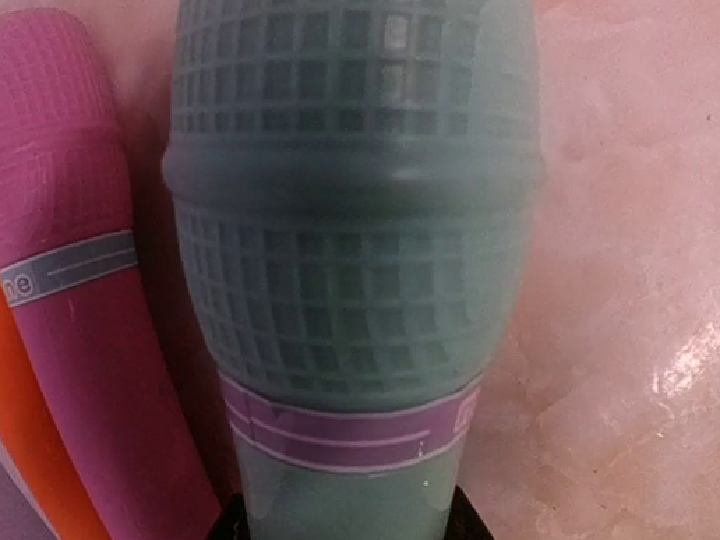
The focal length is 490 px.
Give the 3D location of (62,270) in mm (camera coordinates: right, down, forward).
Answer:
(-65, 0, 95)

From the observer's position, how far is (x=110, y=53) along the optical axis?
0.12 metres

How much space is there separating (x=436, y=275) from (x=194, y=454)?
0.10 meters

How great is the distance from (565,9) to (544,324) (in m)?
0.06

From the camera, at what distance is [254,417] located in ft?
0.20

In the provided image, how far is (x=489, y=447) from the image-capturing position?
10.2cm

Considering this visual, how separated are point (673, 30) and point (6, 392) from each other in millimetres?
192

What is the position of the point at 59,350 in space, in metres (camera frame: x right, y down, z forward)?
(-0.069, 0.019, 0.098)

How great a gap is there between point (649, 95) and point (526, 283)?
0.147 feet

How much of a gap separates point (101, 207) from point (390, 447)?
8.3cm

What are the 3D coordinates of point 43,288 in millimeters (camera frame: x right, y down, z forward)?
(-70, 4, 94)

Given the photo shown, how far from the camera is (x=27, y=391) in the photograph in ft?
0.39

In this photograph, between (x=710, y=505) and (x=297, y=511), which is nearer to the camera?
(x=297, y=511)

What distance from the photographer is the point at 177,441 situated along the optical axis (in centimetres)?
11.4

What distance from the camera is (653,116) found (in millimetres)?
80

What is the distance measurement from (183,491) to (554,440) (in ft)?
0.30

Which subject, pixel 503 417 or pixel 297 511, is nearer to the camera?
pixel 297 511

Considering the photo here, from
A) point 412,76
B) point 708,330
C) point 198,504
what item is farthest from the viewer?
point 198,504

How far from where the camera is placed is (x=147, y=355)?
0.11 m

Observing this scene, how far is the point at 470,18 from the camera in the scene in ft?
0.16

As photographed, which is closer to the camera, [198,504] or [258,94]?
[258,94]

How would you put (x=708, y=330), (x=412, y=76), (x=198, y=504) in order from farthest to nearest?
(x=198, y=504) > (x=708, y=330) > (x=412, y=76)

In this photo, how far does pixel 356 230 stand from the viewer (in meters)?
0.05
